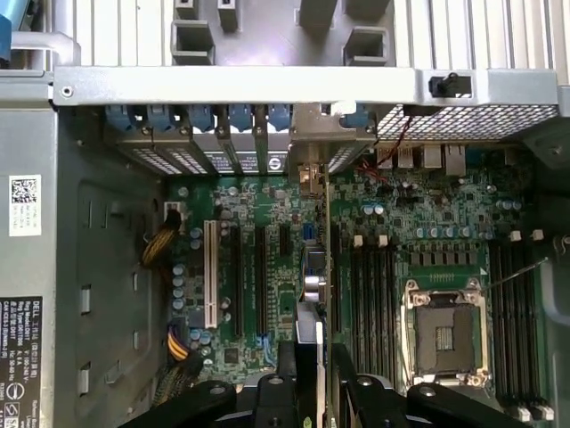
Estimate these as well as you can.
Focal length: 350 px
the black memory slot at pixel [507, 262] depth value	30.2 centimeters.
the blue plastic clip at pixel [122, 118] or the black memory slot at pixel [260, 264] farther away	The black memory slot.
